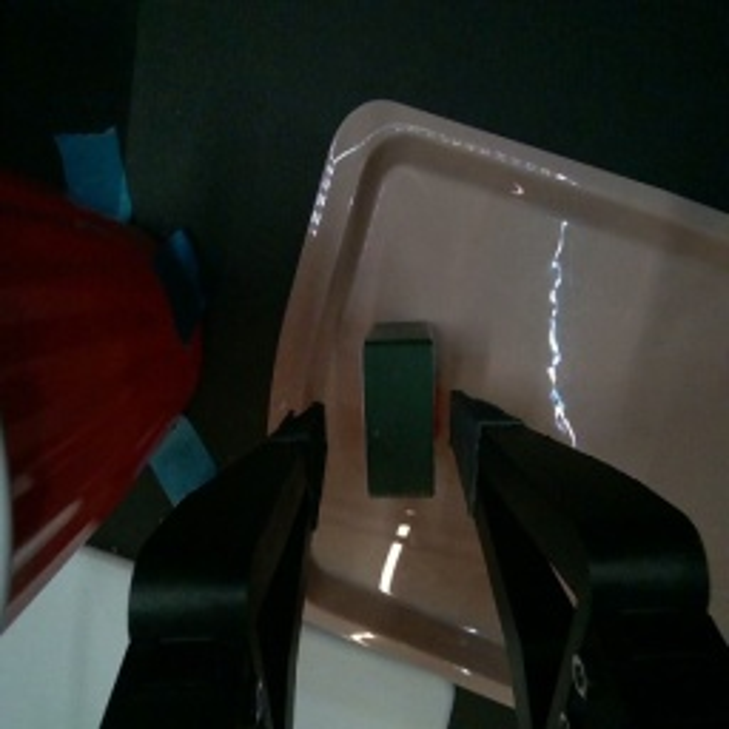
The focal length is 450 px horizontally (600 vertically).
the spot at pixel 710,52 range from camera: 15.5 centimetres
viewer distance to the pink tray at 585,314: 16.9 centimetres
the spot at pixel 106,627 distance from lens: 21.4 centimetres
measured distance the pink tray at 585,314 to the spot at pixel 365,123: 9.8 centimetres
